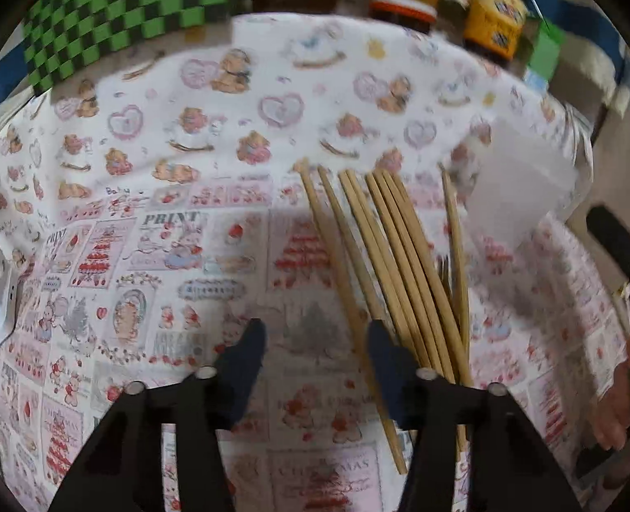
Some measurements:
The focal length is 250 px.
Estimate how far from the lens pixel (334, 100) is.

~17.5 centimeters.

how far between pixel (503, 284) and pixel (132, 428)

~24.5 centimeters.

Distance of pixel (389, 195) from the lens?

~21.3 centimeters.

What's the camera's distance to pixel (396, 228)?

~19.2 centimeters.

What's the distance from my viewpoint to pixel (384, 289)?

~15.7 centimeters.

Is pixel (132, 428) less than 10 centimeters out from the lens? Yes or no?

Yes.

